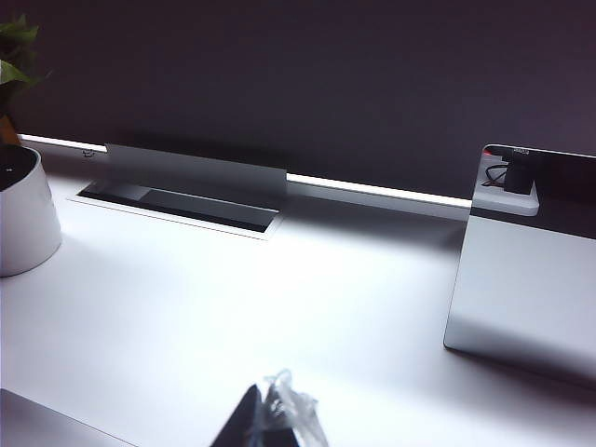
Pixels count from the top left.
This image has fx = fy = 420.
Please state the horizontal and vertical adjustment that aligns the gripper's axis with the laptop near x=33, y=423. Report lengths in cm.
It's 26.2 centimetres left and 30.6 centimetres down.
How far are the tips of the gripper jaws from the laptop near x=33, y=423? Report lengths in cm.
I estimate 44.3 centimetres.
